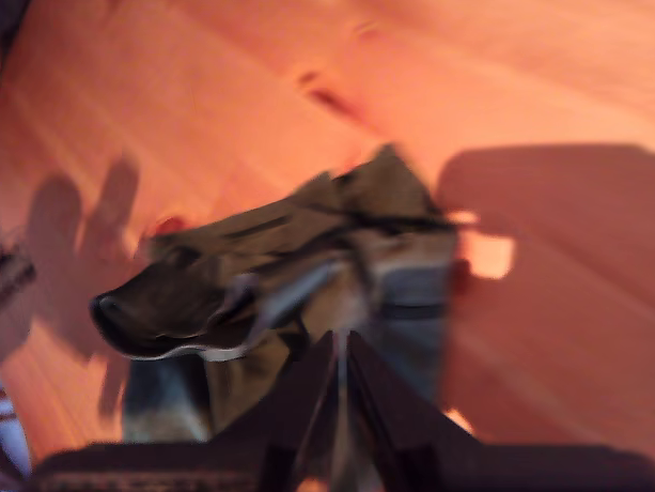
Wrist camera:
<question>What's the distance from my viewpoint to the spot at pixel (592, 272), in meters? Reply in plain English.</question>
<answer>In this image, the depth of the spot at pixel (592, 272) is roughly 0.194 m.</answer>
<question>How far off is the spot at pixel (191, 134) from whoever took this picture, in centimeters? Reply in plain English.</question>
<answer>Relative to the camera, the spot at pixel (191, 134) sits at a depth of 32.7 cm.</answer>
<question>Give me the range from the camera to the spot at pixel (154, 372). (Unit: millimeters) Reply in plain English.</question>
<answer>In camera coordinates, the spot at pixel (154, 372) has a depth of 302 mm.</answer>
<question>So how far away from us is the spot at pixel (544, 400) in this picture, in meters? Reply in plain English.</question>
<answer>The camera sees the spot at pixel (544, 400) at a depth of 0.197 m.</answer>
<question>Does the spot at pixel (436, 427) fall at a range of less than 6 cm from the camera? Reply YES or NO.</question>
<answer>NO</answer>
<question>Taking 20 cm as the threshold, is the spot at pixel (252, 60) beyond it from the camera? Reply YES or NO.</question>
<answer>YES</answer>
